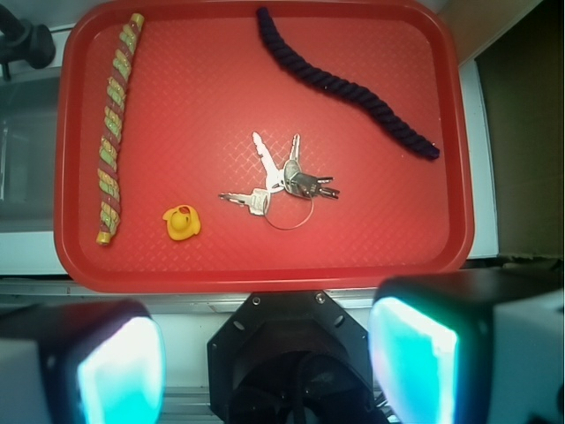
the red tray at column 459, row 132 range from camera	0.285 metres.
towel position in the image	Not found.
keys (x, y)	column 282, row 181
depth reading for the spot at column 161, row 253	0.283 metres.
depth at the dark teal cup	Not in frame.
